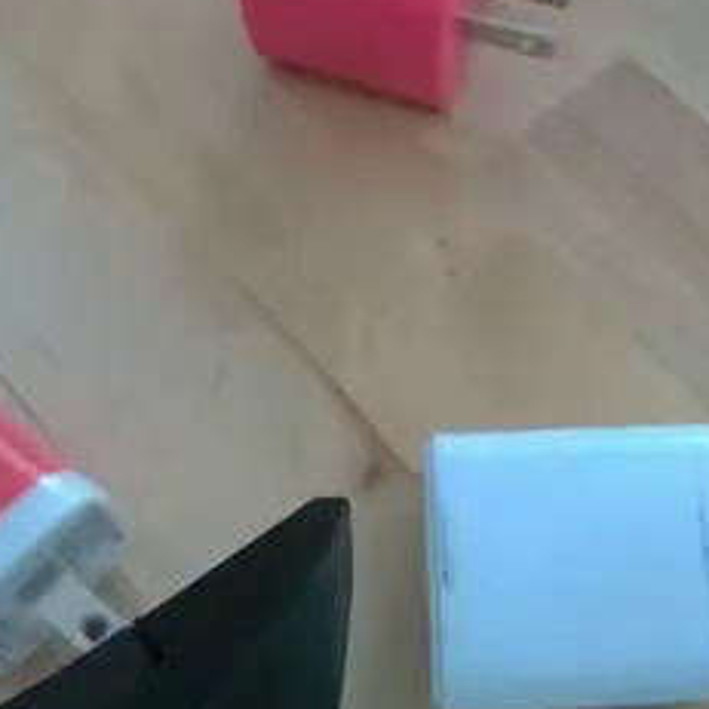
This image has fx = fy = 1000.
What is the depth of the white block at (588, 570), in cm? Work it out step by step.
Real size ≈ 3.8 cm
Edges: (581, 431), (595, 706)
Size in pixels = sqrt((595 - 581)^2 + (706 - 431)^2) = 275 px
Distance from the camera = focal length * real size / size in pixels = 1000 * 3.8 / 275 = 13.8 cm
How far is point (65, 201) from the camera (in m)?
0.18
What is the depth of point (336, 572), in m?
0.10
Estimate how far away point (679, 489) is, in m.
0.14
